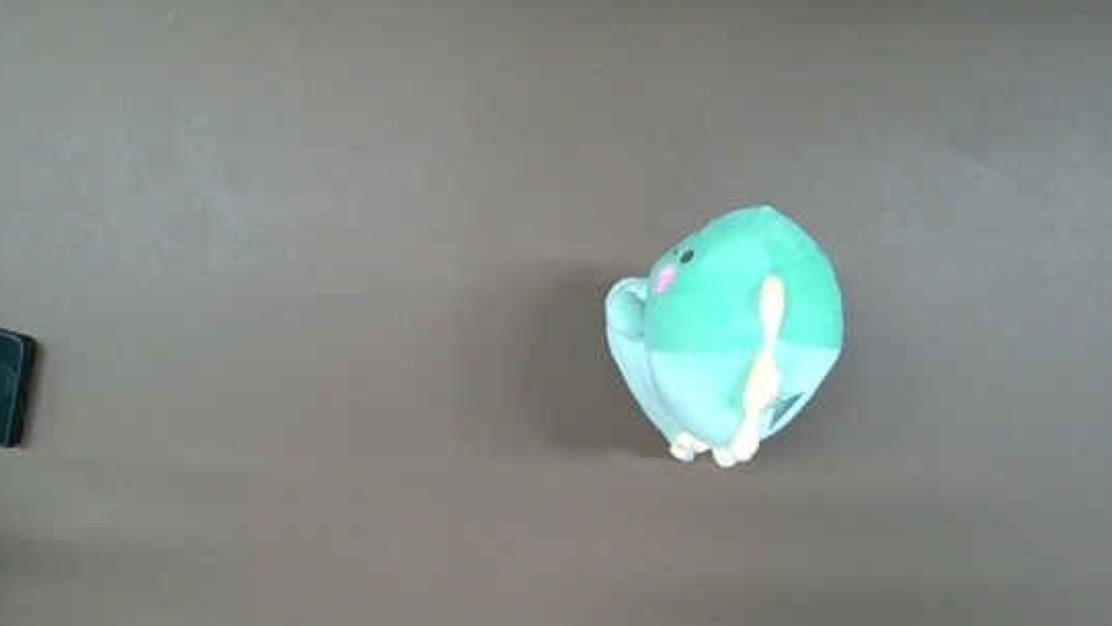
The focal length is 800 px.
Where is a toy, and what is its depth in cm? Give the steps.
Location: (727, 337)
Edges: (677, 246), (790, 420)
Size in the image = sqrt((790 - 677)**2 + (420 - 246)**2) = 207 px
Physical size ~ 10.8 cm
Depth = focal length * physical size / size in the image = 800 * 10.8 / 207 = 41.7 cm
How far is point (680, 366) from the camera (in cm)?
42.0
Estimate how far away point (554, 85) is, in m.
0.549
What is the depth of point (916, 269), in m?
0.557
